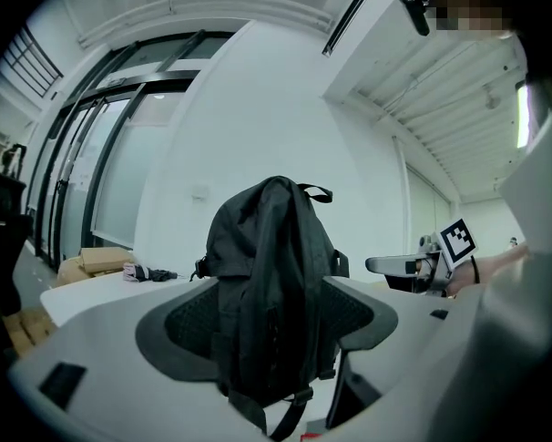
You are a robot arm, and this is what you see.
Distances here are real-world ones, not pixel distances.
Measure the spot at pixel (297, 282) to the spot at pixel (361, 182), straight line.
approximately 123.5 centimeters
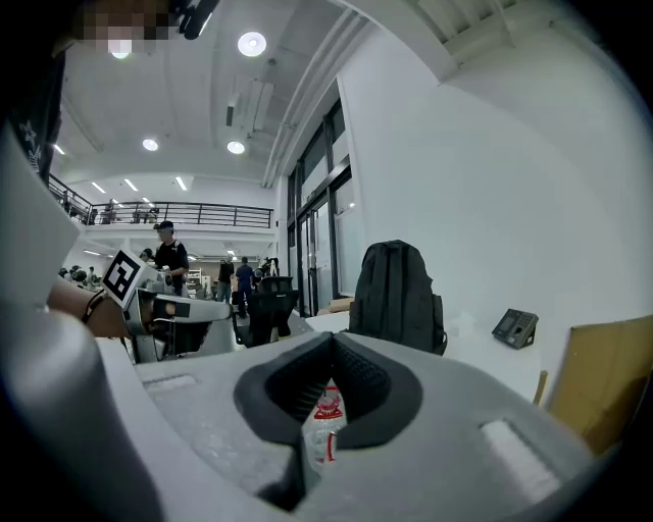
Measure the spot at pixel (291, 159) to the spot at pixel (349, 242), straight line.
approximately 378.4 centimeters
